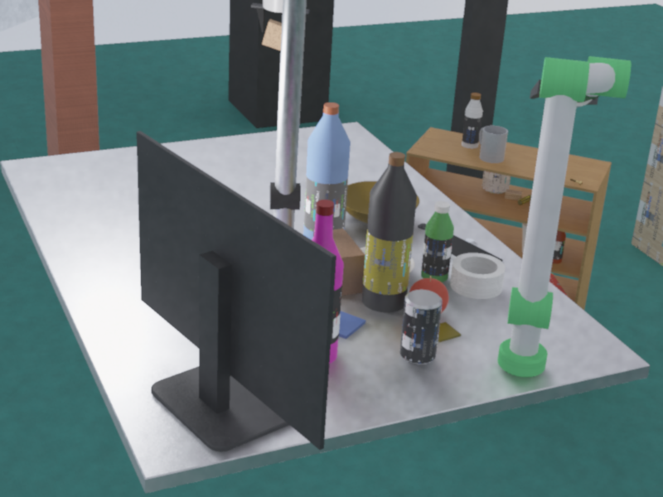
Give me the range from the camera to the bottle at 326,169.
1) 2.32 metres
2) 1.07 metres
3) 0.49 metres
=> 1
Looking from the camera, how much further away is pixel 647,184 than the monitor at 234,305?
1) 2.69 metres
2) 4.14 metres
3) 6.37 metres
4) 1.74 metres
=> 1
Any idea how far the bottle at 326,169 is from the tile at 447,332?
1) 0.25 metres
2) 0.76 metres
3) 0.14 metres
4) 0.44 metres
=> 4
